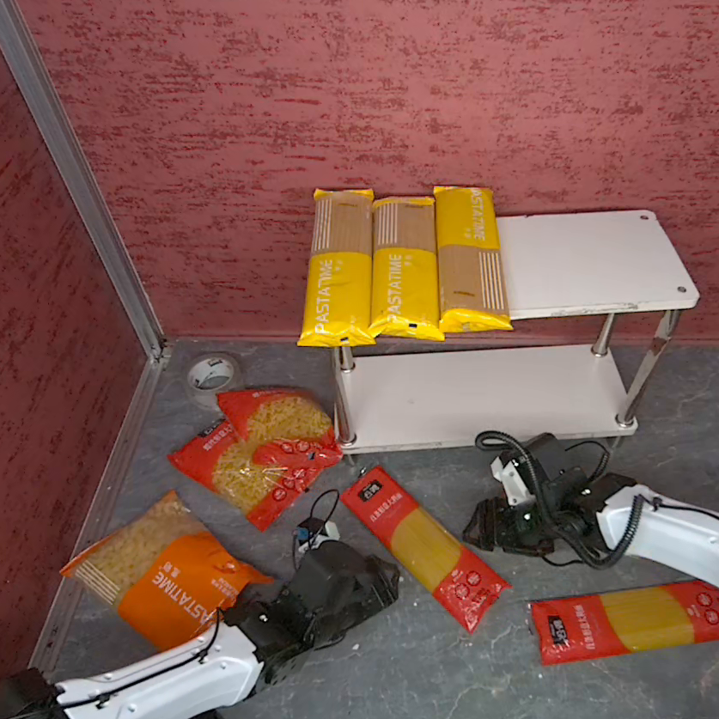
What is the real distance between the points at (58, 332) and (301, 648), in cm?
64.0
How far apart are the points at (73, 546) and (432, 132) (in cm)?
86.2
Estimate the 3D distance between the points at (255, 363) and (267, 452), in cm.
31.7
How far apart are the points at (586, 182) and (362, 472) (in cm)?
58.7
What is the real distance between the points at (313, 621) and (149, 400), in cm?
68.1
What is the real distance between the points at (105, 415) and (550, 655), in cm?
83.5
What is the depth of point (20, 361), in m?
0.86
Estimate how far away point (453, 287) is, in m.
0.78
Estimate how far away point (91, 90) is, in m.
0.89
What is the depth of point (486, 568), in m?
0.93
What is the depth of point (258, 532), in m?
0.95
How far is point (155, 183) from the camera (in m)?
1.00
